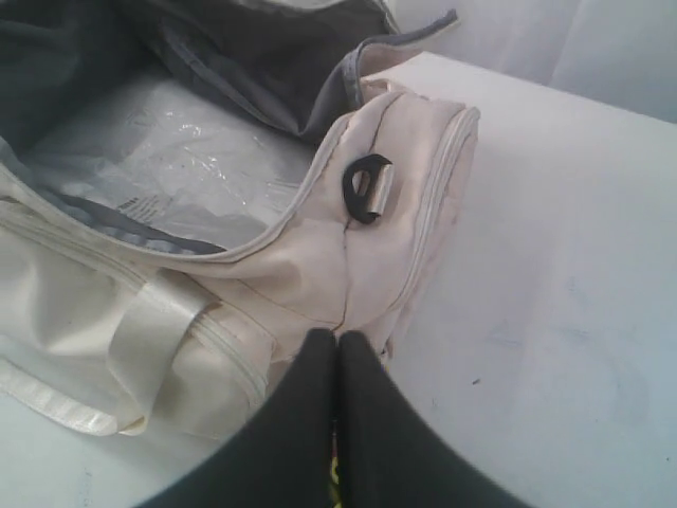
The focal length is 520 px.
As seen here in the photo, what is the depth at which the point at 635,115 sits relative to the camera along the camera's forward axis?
25.40 inches

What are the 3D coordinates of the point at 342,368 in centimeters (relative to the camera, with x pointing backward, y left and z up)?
(-9.7, -0.1, -2.5)

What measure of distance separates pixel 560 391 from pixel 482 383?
62 millimetres

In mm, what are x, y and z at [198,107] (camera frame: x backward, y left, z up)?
(-493, 131, 118)

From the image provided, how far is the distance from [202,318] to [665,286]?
433mm

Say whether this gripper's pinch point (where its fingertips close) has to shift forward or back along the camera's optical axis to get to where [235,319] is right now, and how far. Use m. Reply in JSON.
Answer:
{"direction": "forward", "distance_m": 0.169}

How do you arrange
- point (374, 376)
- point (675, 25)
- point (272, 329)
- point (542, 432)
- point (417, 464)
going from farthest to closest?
point (675, 25)
point (542, 432)
point (272, 329)
point (374, 376)
point (417, 464)

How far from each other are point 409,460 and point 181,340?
24.3 centimetres

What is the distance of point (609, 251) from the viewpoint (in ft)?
1.688

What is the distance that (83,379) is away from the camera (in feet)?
1.283

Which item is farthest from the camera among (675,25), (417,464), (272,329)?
(675,25)

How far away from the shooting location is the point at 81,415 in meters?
0.385

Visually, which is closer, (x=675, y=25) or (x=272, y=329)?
(x=272, y=329)

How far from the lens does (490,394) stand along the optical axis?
1.375 feet

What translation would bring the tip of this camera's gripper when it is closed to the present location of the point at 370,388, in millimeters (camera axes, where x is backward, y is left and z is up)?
(30, -6, 5)

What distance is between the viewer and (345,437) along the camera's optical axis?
0.089 meters

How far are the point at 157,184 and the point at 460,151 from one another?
0.246m

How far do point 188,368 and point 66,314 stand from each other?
9.9 cm

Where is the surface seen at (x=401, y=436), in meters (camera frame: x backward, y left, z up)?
(-0.076, -0.009, -0.030)

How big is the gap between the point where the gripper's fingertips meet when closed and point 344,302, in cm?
16.2

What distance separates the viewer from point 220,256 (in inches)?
10.78

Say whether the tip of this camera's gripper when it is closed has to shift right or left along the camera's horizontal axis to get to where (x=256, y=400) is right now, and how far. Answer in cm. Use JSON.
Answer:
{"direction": "left", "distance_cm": 4.4}

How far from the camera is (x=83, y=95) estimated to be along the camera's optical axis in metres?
0.439

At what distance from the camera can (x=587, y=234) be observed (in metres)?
0.526

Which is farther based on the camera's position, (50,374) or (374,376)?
(50,374)

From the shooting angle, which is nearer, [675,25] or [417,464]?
[417,464]

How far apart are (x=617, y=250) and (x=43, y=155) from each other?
20.79 inches
